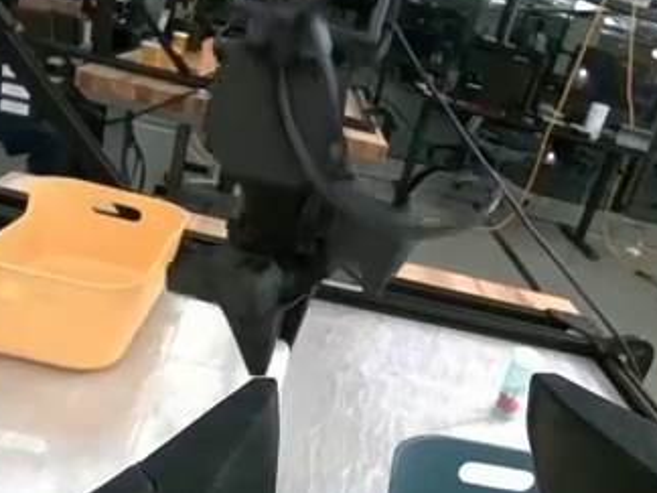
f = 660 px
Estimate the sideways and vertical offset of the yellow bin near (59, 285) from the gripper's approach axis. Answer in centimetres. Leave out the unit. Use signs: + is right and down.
(-20.6, 8.8)

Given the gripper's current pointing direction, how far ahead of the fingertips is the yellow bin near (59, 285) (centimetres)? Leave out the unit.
31.5

